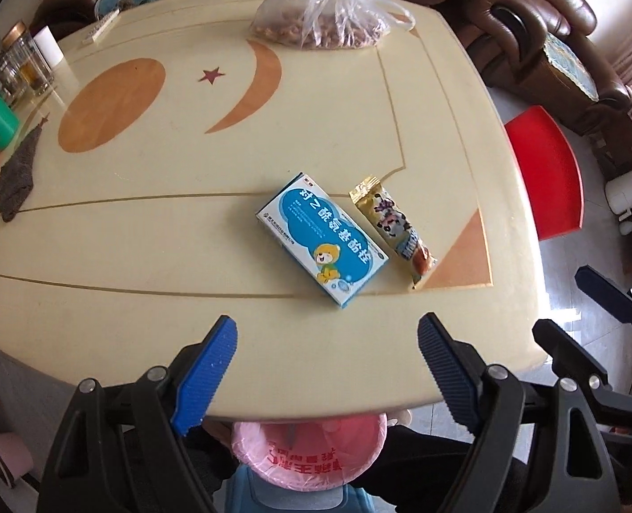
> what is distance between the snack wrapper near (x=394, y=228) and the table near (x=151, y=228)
approx 244 millimeters
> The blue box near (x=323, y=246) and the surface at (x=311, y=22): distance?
About 334 millimeters apart.
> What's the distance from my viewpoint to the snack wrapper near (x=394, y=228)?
247 millimeters.
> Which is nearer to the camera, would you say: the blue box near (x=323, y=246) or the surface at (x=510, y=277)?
It's the blue box near (x=323, y=246).
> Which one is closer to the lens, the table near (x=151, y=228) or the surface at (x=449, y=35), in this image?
It looks like the table near (x=151, y=228) is nearer.
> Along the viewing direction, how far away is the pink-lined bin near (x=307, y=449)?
The depth is 496 millimeters.
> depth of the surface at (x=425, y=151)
About 304 millimeters.
